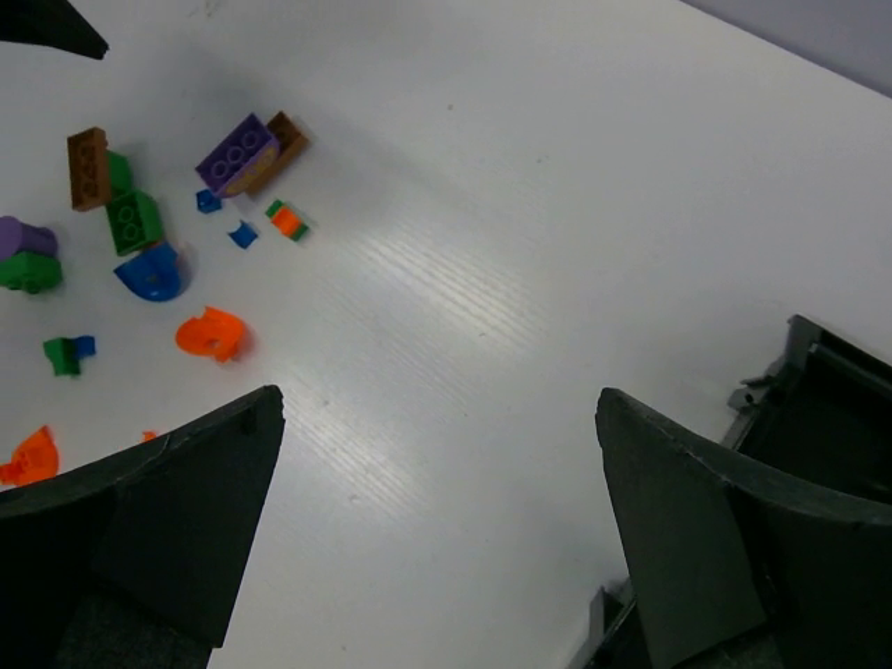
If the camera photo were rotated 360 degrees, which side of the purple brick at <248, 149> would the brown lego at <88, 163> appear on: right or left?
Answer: Left.
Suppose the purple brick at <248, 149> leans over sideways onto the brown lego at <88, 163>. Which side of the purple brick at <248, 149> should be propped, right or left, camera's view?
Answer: Left.
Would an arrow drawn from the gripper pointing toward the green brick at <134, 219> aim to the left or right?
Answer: Left.
